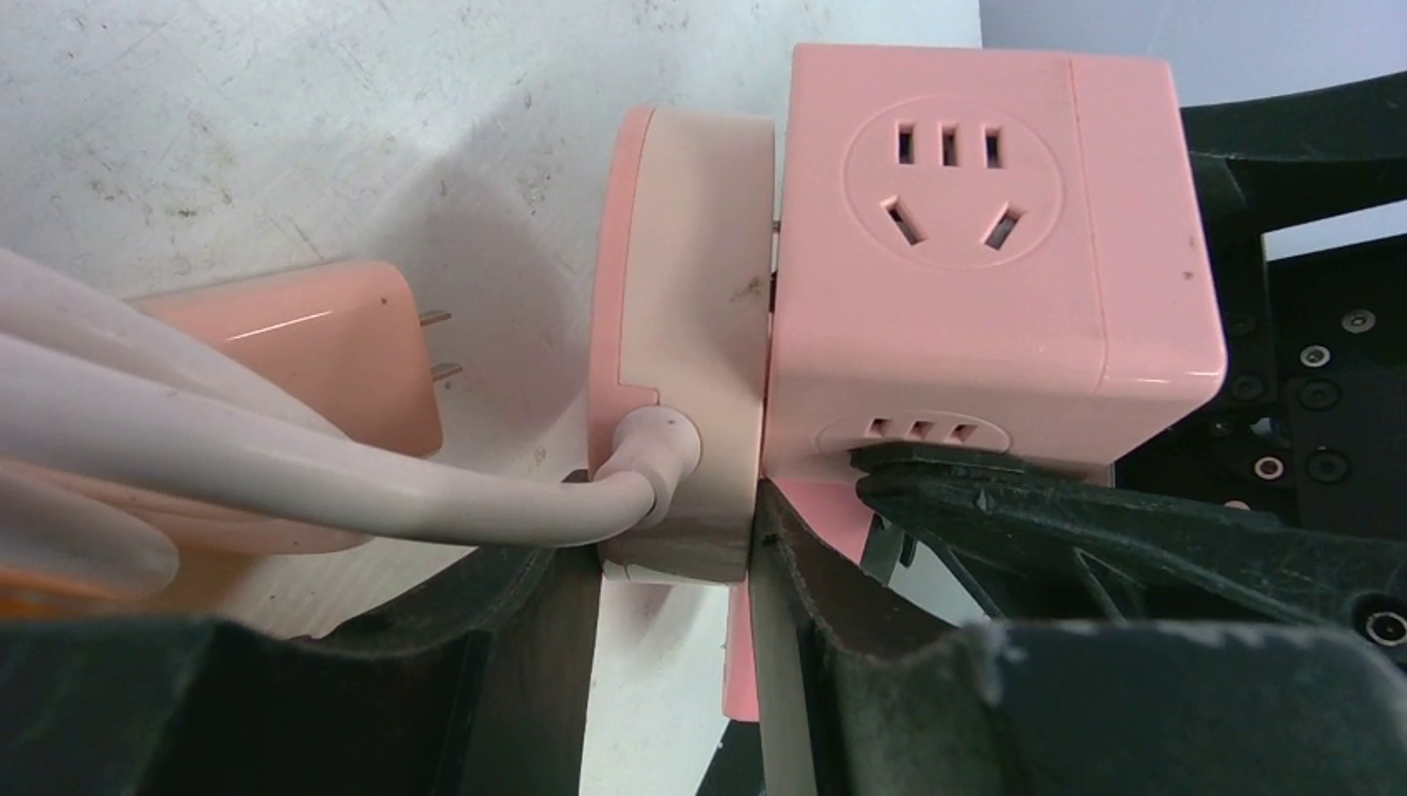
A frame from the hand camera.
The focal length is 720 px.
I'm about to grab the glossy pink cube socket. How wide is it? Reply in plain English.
The span of the glossy pink cube socket from edge to edge is 5.9 cm.

